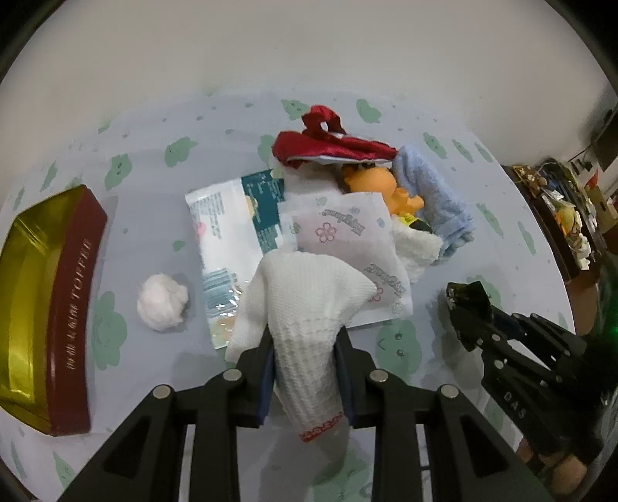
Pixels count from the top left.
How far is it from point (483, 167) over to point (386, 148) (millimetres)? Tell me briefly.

From point (483, 167) to point (386, 148) it is 328 millimeters.

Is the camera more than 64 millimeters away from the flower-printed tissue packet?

yes

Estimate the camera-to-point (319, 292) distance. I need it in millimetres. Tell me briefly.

Point (319, 292) has a depth from the camera of 104 millimeters.

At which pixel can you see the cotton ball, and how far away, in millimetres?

(162, 295), 134 millimeters

